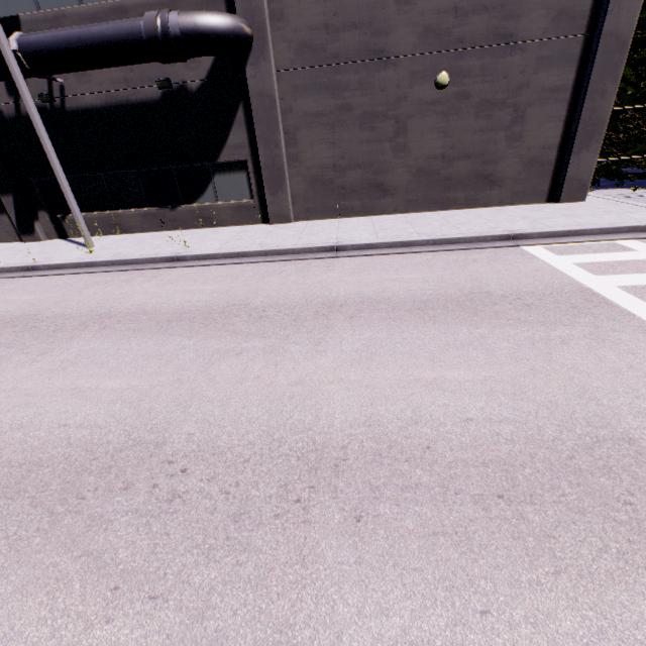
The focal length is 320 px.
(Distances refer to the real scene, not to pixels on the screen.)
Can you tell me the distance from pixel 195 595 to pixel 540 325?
5.72 metres

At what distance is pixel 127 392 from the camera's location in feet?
15.3

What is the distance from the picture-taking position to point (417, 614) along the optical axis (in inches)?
87.3

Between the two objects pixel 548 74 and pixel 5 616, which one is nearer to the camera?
pixel 5 616

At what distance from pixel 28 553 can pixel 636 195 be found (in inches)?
767

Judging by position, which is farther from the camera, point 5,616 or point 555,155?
point 555,155

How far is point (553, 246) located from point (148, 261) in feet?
38.7

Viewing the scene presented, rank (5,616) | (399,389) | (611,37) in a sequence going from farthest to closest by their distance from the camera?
(611,37), (399,389), (5,616)

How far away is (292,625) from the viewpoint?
2221mm

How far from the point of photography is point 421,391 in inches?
164

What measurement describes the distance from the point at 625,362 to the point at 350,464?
400 cm

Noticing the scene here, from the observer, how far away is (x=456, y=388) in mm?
4156

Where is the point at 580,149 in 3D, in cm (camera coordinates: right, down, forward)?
(894, -600, 1120)

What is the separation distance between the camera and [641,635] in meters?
2.04

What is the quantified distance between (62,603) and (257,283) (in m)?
6.48

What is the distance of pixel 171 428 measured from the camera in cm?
395

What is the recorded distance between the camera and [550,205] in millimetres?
11930

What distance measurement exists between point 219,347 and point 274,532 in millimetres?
3362

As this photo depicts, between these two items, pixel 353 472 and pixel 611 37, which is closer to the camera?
pixel 353 472

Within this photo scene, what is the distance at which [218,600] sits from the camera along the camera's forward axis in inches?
93.8

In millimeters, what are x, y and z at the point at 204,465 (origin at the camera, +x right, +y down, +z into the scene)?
(-1260, 1517, 3432)

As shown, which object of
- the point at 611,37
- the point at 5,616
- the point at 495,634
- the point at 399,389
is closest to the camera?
the point at 495,634

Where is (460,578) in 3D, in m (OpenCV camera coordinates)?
(1.01, 1.88, 2.37)
